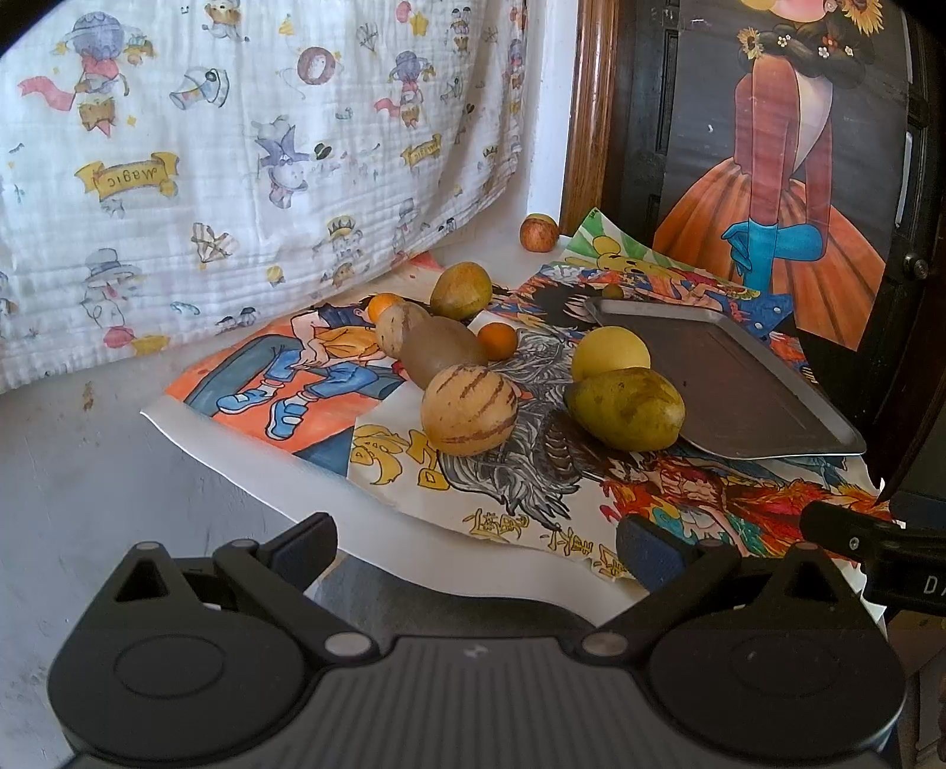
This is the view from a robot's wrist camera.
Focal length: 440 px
Input: Teleop here, how wide is the striped fruit at pixel column 471, row 404 so I can set the jaws (cm)?
Output: 5.1cm or so.
Input: What distance separates the grey metal tray at pixel column 750, row 407 from the striped fruit at pixel column 471, row 404 (cm)?
Output: Around 25.8cm, point to point.
Input: Estimate depth: the patterned cloth at pixel column 224, row 164. In cm, please.
Output: 23.0cm, roughly.
